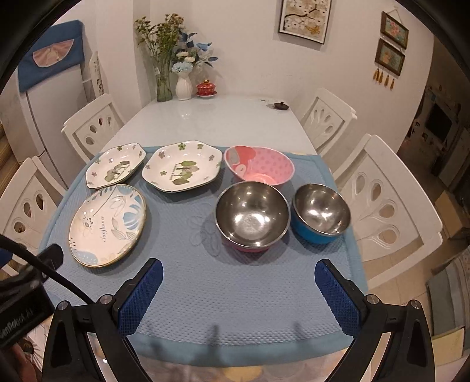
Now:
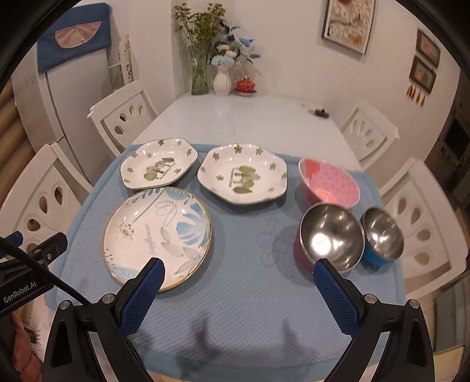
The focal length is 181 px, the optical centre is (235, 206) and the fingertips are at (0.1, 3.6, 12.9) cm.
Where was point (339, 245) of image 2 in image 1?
[265, 222]
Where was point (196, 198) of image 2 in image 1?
[139, 191]
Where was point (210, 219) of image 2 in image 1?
[145, 207]
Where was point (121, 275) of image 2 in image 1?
[79, 257]
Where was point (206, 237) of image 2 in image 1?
[142, 222]
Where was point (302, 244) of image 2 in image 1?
[216, 221]
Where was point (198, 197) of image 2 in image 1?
[143, 190]
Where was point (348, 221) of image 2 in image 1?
[273, 198]
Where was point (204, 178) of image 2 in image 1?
[147, 174]
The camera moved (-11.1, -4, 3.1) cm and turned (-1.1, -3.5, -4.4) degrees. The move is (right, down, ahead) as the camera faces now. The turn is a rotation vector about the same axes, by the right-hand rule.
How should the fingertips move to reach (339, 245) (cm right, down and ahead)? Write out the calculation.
In image 1: (265, 222)
Lens distortion: too large to triangulate
Depth ~ 27.9 cm
Right of the camera ~ 18.4 cm
Down from the camera ~ 6.9 cm
Offset = (right, down, depth) - fingertips = (18.4, 6.9, 27.9) - (0.1, 3.6, 12.9) = (18.3, 3.3, 15.0) cm
Between the fingers? no
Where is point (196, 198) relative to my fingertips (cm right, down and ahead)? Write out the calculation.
In image 1: (139, 191)
Lens distortion: too large to triangulate
Depth ~ 32.4 cm
Right of the camera = (x - centre x) * depth / focal length = (196 - 235) * 32.4 / 181 = -7.0 cm
Down from the camera = (y - centre y) * depth / focal length = (198 - 206) * 32.4 / 181 = -1.4 cm
Offset = (right, down, depth) - fingertips = (-7.0, -1.4, 32.4) - (0.1, 3.6, 12.9) = (-7.1, -5.0, 19.5) cm
Between the fingers? no
